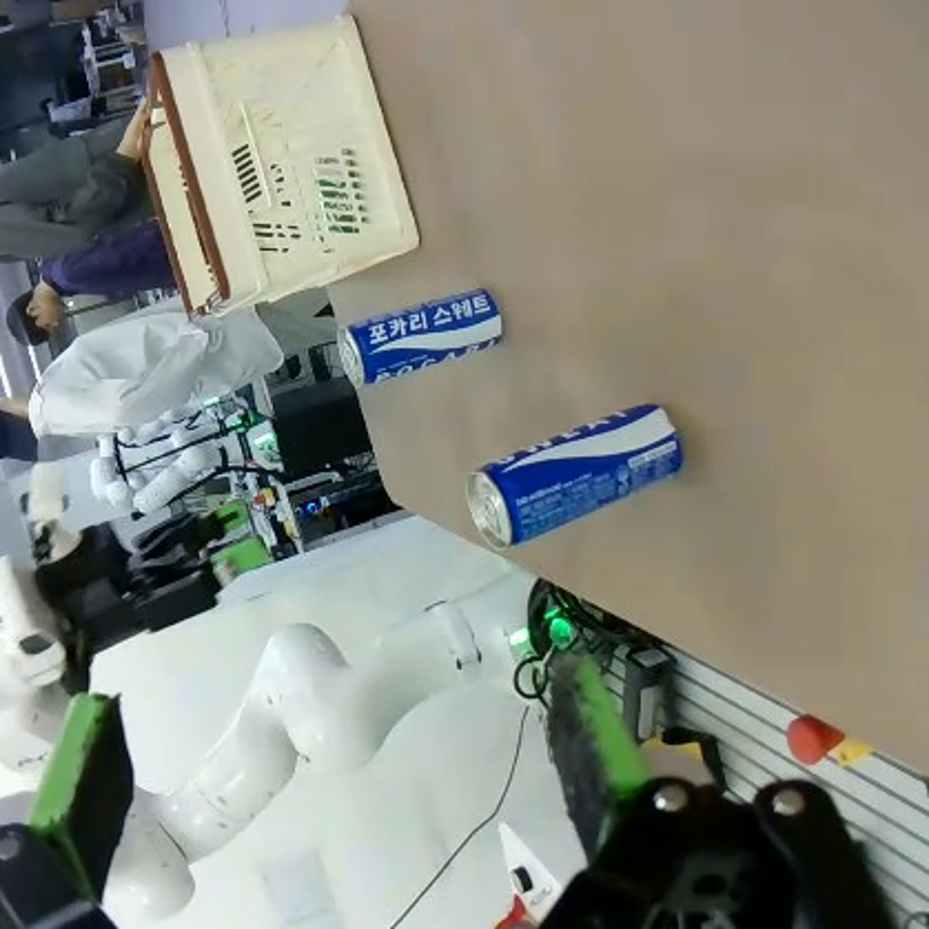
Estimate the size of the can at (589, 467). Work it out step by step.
Real size ~ 14.0 cm
Endpoints: (472, 518), (674, 431)
Size in pixels = sqrt((674 - 472)**2 + (518 - 431)**2) = 220 px
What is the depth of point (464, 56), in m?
0.560
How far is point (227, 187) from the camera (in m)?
0.701
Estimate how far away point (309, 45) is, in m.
0.702
